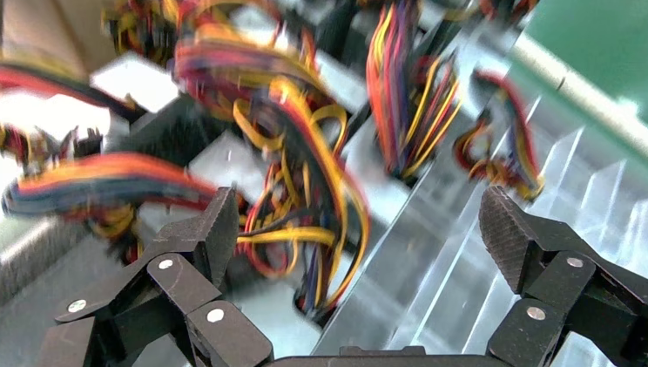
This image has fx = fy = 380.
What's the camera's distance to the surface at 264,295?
About 25.7 cm from the camera.

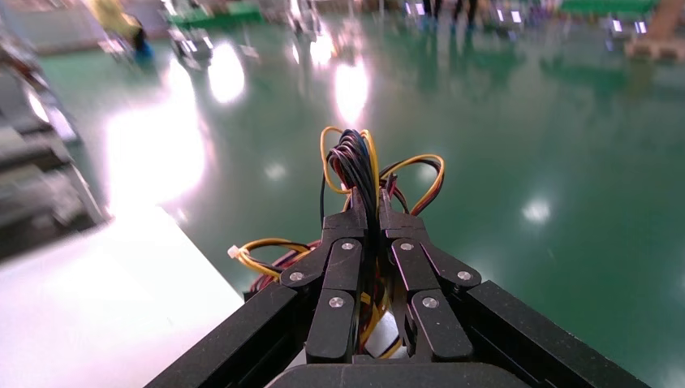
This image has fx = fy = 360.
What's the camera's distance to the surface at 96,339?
About 61.6 cm from the camera.

